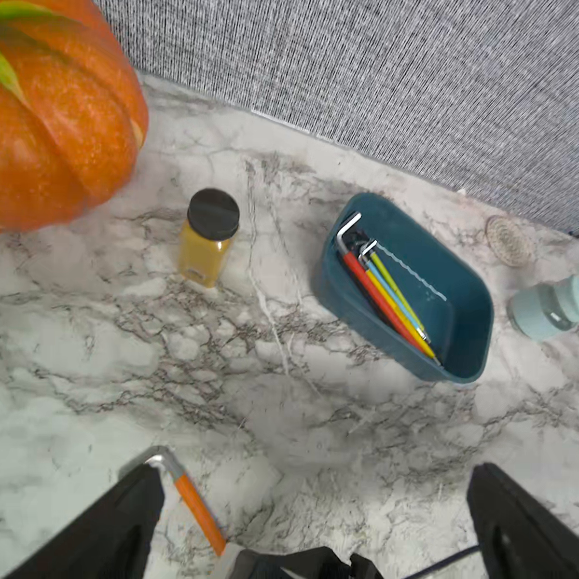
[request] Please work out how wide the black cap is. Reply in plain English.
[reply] The width of the black cap is 41 mm.
